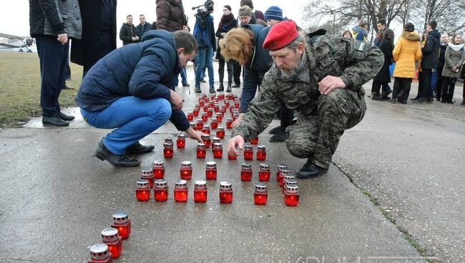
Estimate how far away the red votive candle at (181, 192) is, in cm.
330.9
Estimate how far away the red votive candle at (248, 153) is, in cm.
466.0
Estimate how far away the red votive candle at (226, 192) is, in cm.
331.6
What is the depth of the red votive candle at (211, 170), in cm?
392.8
